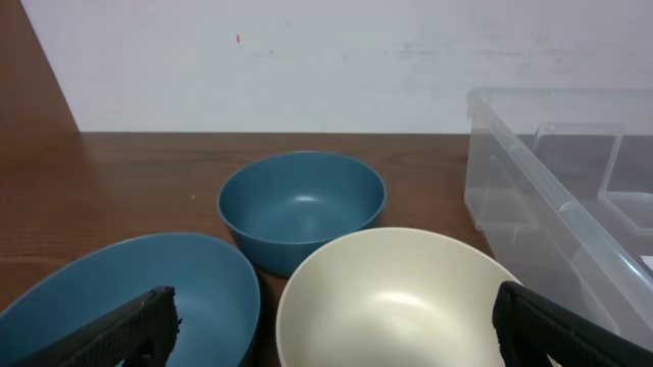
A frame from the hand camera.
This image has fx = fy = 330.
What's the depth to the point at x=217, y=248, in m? 0.271 m
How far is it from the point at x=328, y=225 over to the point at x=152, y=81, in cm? 43.9 cm
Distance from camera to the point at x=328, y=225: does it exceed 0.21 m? yes
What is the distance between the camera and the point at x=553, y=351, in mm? 70 mm
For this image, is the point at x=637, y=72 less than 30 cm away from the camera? no
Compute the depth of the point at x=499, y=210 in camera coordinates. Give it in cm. 30.4 cm
